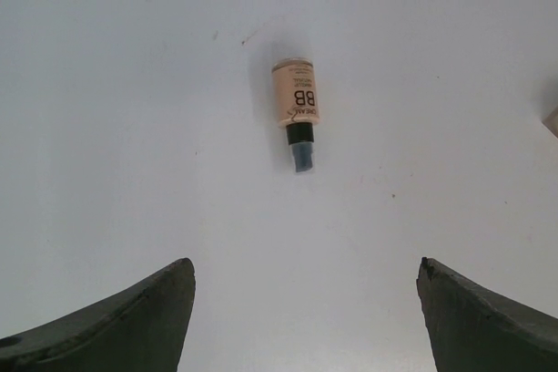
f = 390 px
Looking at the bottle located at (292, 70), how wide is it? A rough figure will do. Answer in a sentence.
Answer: In reality, the bottle located at (292, 70) is 3 centimeters wide.
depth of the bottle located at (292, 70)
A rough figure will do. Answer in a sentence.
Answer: In camera coordinates, the bottle located at (292, 70) has a depth of 33 centimeters.
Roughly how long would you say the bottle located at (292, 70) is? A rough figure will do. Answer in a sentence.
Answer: Tip to tip, the bottle located at (292, 70) measures about 9 centimeters.
